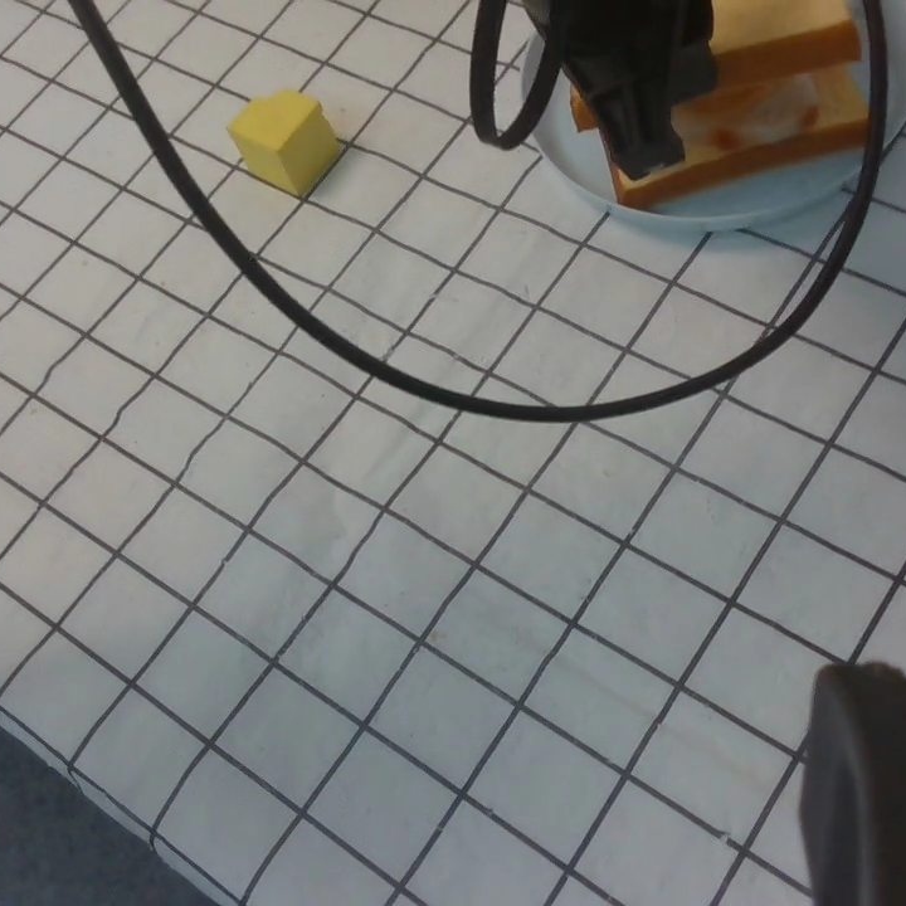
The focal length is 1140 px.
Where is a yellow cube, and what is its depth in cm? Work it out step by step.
Pixel: (281, 130)
Opposite edges: (248, 103), (323, 172)
Size in the image = sqrt((323 - 248)^2 + (172 - 103)^2) = 102 px
Physical size ≈ 4.9 cm
Distance = focal length * physical size / size in the image = 1140 * 4.9 / 102 = 54.8 cm
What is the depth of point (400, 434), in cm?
51.0
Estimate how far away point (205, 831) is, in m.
0.45
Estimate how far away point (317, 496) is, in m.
0.50
